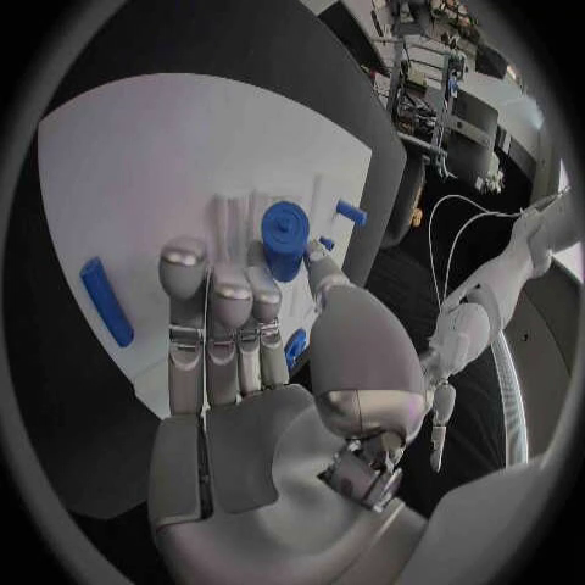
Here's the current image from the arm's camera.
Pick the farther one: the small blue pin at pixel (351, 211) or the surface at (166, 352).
The small blue pin at pixel (351, 211)
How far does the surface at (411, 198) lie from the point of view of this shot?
38.5 inches
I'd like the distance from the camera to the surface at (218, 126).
3.1 inches
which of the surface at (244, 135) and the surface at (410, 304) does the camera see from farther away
The surface at (410, 304)
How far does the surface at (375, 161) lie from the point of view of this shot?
10.2 inches
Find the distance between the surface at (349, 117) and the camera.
6.1 inches
